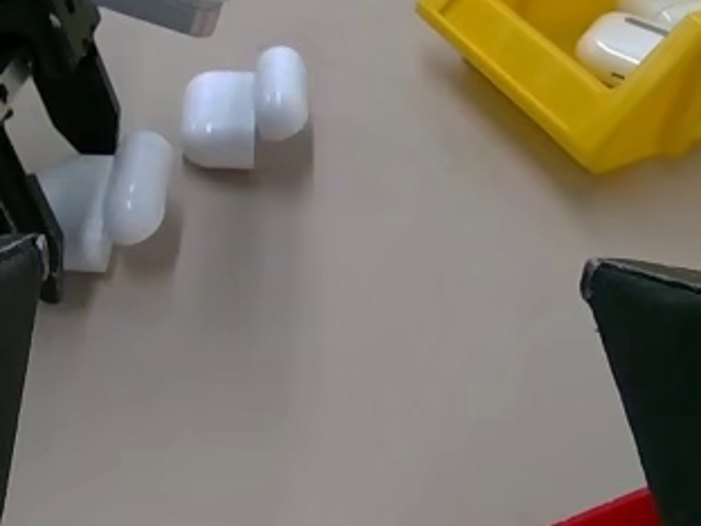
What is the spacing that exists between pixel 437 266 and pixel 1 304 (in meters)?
0.247

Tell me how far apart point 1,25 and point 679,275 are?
217 mm

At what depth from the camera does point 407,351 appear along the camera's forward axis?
0.962ft

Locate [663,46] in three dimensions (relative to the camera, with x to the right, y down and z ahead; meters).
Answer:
(0.109, -0.076, 0.321)

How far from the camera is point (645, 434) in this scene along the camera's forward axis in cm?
9.5

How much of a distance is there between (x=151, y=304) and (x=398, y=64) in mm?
172

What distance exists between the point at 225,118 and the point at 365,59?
9.5 cm

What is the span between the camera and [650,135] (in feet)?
1.141

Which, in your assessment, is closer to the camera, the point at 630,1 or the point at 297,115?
the point at 297,115

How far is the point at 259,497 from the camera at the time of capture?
0.251 metres

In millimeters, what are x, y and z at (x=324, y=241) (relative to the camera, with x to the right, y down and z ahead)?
(-10, -8, 324)

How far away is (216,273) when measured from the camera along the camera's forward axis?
0.308 meters

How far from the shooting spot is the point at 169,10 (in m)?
0.249

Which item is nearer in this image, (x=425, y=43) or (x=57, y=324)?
(x=57, y=324)

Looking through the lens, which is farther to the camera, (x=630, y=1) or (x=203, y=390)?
(x=630, y=1)

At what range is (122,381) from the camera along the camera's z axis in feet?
0.893

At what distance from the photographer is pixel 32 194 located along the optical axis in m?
0.265

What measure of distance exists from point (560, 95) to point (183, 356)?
0.174 metres

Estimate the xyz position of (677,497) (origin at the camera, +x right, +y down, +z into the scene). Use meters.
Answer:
(0.031, 0.022, 0.089)

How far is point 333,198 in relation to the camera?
13.33 inches

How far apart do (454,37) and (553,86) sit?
0.052 meters
